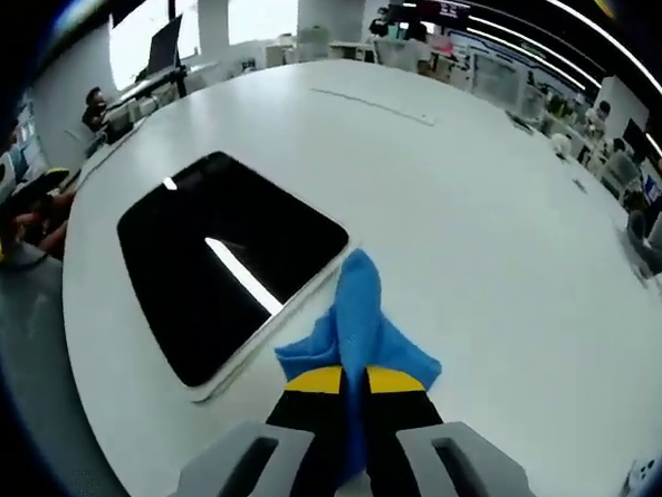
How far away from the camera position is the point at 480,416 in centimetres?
9.6

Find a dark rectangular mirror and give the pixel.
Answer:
[222,258]

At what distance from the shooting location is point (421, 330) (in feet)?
0.444

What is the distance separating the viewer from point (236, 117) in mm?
349

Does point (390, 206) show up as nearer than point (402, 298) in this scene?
No

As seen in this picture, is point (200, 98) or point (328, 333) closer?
point (328, 333)

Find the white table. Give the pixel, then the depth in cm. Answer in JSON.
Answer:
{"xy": [507, 245], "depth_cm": 18.1}

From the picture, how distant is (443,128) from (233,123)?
35.5 centimetres

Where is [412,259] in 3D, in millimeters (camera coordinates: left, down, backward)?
(-60, 8, -168)

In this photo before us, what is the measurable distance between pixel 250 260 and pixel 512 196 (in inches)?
12.20

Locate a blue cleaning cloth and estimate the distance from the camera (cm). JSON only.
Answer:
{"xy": [360, 327], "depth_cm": 11.3}

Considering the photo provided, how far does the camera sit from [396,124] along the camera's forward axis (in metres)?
0.327

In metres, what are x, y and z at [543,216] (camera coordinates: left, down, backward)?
(-0.278, -0.048, -0.217)

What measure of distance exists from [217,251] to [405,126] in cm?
32.3

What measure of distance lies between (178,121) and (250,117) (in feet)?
0.704

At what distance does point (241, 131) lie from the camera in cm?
30.6

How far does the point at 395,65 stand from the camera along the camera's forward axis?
146.8cm

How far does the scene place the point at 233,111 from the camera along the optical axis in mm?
375

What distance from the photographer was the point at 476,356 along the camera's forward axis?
122 mm

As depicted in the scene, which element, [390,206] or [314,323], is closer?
[314,323]
